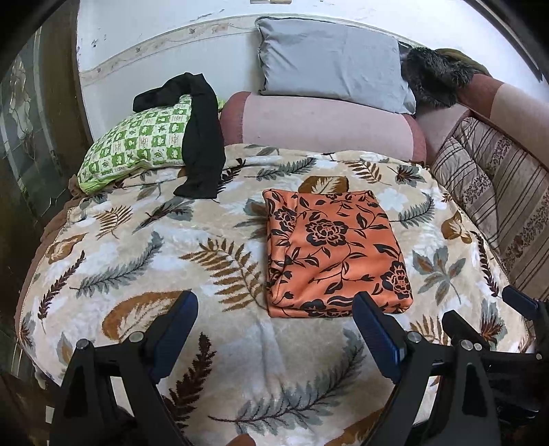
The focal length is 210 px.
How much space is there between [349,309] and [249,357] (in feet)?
0.484

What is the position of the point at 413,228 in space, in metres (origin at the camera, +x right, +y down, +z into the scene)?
(0.339, -0.017, 0.431)

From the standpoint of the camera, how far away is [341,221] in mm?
372

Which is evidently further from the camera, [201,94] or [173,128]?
[201,94]

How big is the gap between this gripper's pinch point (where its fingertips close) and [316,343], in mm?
176

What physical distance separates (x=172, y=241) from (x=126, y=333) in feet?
0.655

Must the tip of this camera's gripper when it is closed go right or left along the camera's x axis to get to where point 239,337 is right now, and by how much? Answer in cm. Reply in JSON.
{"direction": "left", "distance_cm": 4.7}

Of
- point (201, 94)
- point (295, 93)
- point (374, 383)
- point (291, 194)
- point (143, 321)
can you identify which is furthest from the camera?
point (295, 93)

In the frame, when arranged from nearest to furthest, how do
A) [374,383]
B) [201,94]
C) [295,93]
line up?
1. [374,383]
2. [201,94]
3. [295,93]

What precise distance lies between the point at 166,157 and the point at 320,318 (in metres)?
0.556

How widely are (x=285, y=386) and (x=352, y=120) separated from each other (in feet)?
2.480

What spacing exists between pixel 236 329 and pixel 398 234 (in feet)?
1.256

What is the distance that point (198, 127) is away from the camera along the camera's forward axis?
1.701 ft

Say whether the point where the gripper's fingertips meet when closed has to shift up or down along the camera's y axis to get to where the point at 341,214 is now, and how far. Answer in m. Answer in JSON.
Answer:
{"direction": "up", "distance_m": 0.074}

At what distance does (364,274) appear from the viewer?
0.958 feet

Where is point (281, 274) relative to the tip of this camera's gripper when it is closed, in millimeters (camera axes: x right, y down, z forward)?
(10, 17, 145)

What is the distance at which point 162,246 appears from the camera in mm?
366

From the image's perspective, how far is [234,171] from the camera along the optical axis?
587 millimetres

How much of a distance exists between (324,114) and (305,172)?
9.70 inches

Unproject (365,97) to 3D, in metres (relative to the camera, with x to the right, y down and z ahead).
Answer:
(0.348, -0.521, 0.616)

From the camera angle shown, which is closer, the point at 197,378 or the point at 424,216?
the point at 197,378

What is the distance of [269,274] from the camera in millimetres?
298

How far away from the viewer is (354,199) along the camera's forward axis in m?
0.423

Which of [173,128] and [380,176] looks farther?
[380,176]

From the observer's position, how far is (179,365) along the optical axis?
0.224 m

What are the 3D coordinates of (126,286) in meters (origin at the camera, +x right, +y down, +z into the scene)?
(-0.266, 0.092, 0.304)

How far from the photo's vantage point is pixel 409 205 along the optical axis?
1.607 ft
